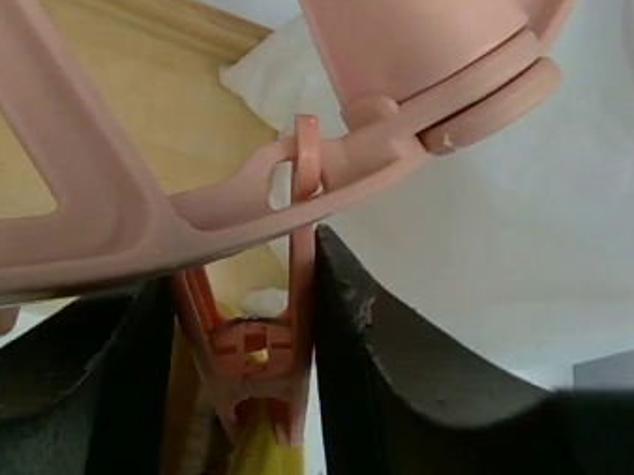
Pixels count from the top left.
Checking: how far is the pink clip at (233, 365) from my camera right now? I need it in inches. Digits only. 5.0
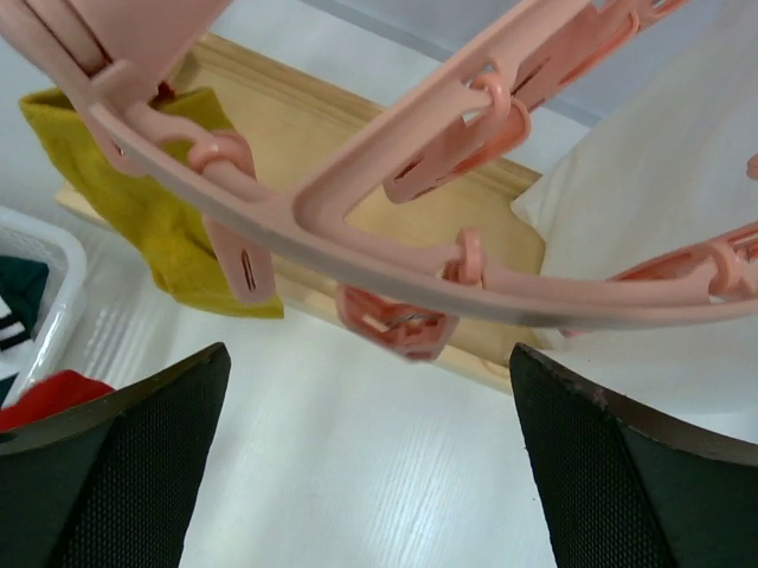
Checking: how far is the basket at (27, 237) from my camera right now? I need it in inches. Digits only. 15.4
